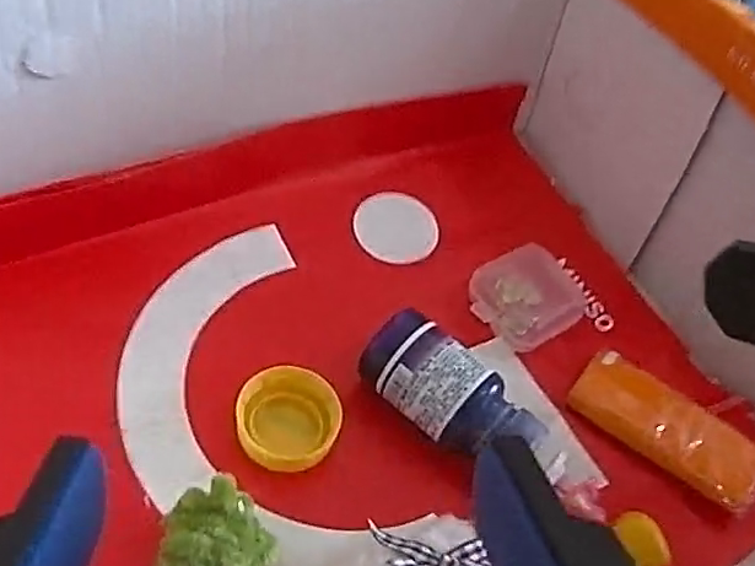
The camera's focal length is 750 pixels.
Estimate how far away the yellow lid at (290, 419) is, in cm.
22.1
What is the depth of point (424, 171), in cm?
30.0
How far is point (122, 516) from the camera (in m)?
0.201
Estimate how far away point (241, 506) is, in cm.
18.2
